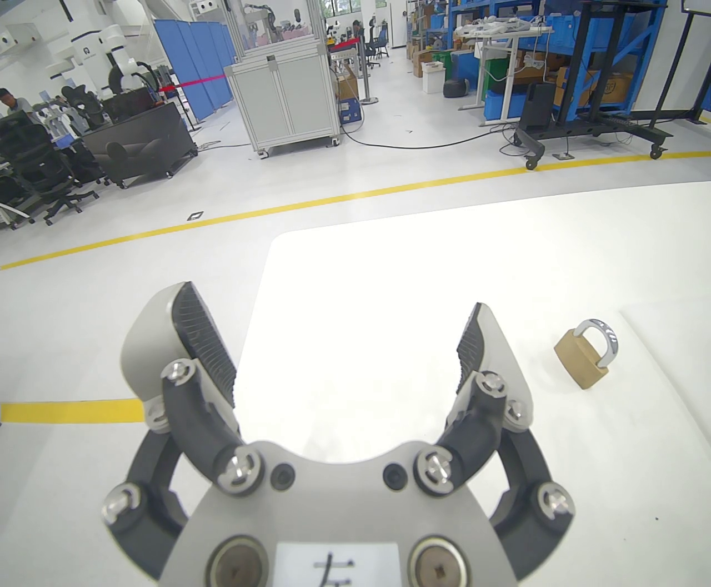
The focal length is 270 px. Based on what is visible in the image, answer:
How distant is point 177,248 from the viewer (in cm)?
187.0

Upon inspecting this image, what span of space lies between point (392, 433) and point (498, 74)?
3.72 meters

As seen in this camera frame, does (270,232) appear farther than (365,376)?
Yes

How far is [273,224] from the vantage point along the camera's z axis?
187.4 cm

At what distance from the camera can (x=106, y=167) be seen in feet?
9.16

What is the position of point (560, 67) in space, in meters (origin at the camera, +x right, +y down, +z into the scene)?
(1.982, -2.084, 2.219)

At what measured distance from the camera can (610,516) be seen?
16.6cm

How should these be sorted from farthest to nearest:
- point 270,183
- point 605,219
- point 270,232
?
point 270,183 → point 270,232 → point 605,219

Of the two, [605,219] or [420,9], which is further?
[420,9]

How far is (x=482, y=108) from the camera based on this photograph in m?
3.01

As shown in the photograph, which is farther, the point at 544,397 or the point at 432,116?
the point at 432,116

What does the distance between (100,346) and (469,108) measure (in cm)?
408.5

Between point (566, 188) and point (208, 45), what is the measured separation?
735.0 centimetres

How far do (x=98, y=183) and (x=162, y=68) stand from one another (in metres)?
2.64

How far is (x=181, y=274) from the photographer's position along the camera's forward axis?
164.3cm

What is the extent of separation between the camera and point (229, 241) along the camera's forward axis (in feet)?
5.96

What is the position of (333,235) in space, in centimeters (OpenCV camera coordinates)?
(-2.1, -9.6, 44.3)

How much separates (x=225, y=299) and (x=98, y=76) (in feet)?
10.48

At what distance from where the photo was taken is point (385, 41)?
19.125ft

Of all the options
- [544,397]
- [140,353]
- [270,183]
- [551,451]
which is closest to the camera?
[140,353]

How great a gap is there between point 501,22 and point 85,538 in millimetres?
4284

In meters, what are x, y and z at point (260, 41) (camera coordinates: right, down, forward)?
(-0.773, -2.266, 2.259)

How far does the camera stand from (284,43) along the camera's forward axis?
2.28 m
